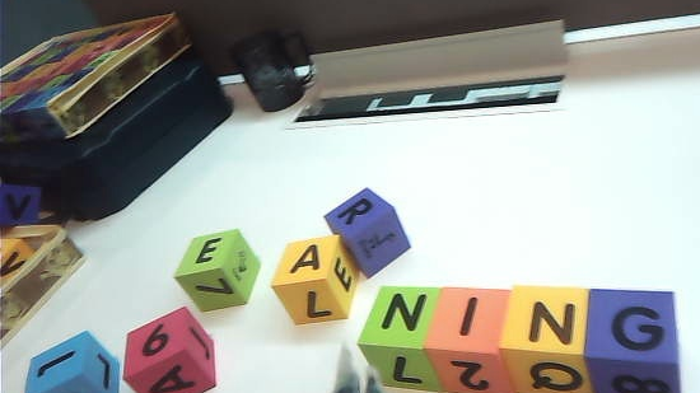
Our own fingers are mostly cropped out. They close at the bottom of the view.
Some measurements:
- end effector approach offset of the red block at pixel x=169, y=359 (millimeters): 246
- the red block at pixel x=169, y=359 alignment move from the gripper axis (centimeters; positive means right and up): (-19, -29)
